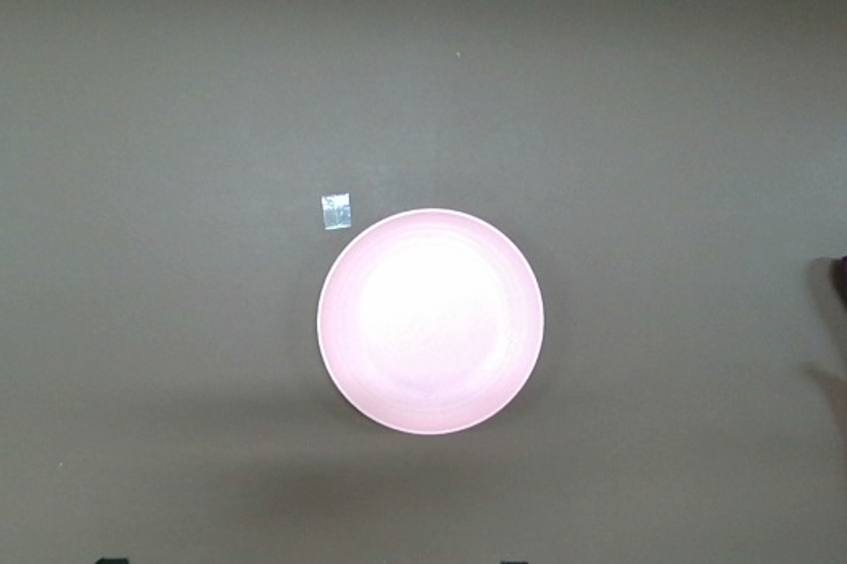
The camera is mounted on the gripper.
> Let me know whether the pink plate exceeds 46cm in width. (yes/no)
no
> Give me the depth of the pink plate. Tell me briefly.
About 55.4cm from the camera.
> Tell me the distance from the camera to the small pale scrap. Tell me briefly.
Roughly 55.5cm from the viewpoint.
